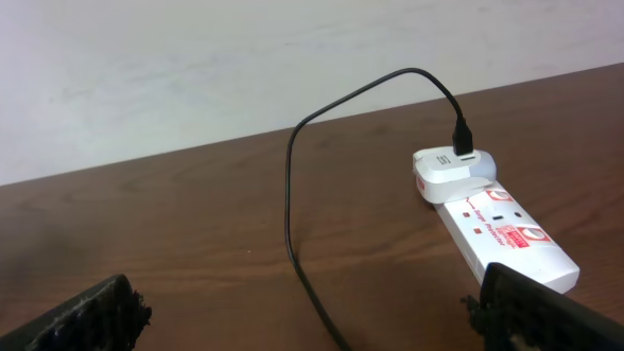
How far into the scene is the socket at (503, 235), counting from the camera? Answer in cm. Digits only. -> 28.3
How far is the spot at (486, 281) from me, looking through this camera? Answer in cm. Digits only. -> 9.1
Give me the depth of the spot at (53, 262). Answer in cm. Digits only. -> 41.7
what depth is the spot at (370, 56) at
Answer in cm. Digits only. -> 56.8
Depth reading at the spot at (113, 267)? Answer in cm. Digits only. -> 38.5
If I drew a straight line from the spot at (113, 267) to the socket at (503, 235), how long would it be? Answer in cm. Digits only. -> 40.1
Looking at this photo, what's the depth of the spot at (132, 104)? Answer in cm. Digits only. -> 59.1
